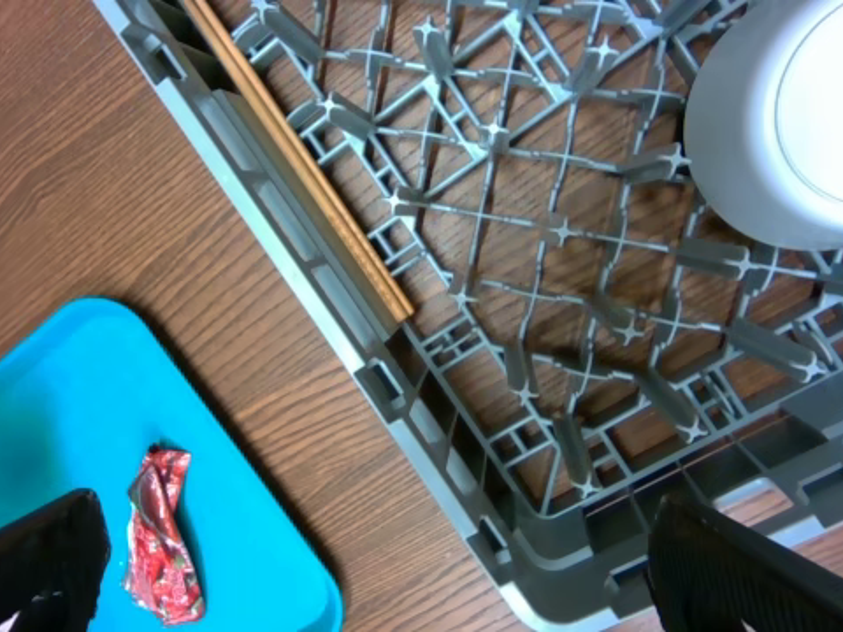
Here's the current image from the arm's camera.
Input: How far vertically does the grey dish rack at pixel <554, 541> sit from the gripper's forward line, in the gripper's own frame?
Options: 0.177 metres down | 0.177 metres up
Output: 0.177 metres down
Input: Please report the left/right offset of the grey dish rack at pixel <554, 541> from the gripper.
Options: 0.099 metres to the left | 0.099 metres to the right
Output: 0.099 metres to the right
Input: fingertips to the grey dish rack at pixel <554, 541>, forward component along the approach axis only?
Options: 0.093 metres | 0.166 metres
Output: 0.166 metres
